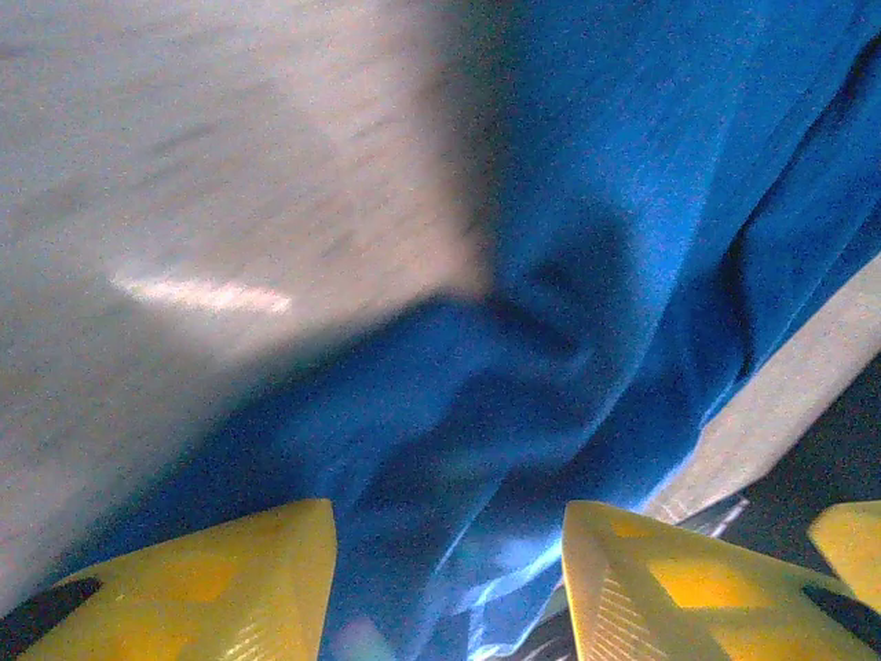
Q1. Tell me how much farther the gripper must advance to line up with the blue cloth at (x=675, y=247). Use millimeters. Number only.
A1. 43

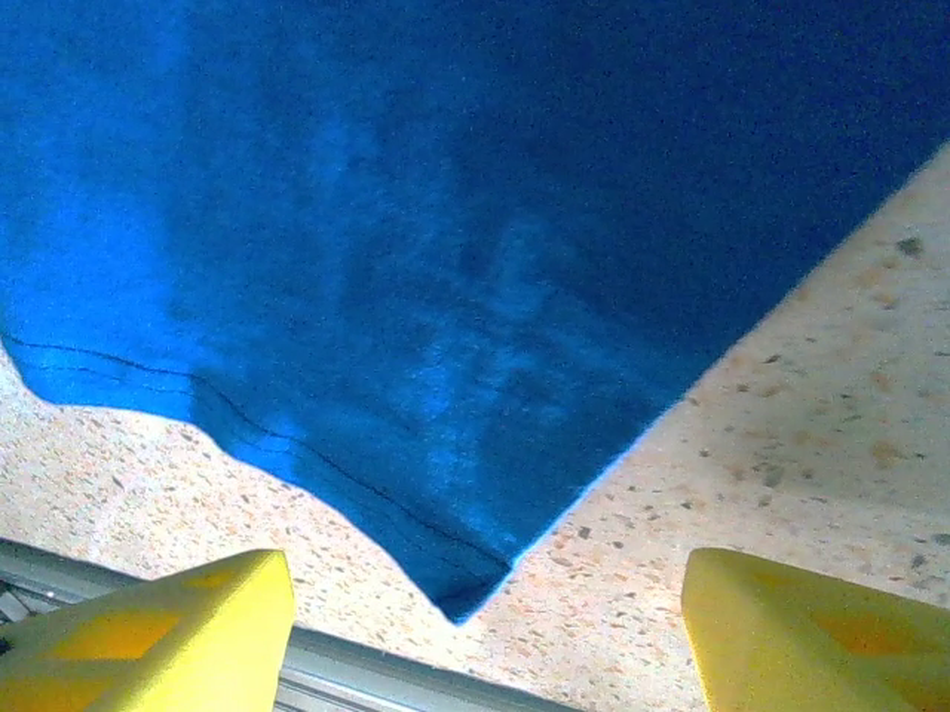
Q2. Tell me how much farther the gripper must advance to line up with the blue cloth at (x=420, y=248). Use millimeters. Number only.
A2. 26

